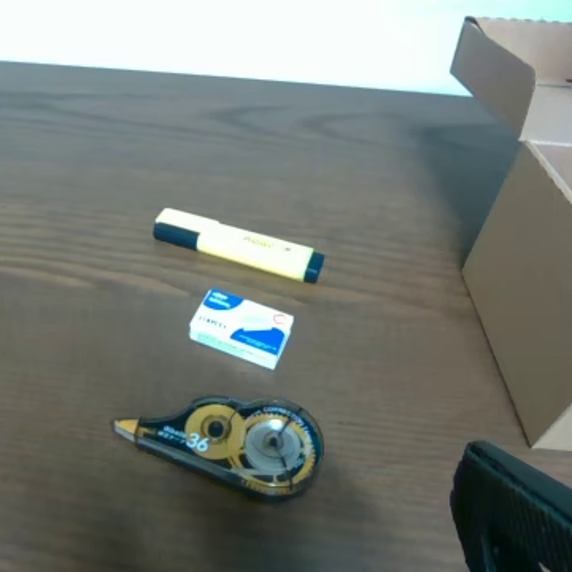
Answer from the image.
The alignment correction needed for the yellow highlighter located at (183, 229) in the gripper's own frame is 2cm to the left and 5cm down.
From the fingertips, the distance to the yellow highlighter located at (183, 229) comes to 27cm.
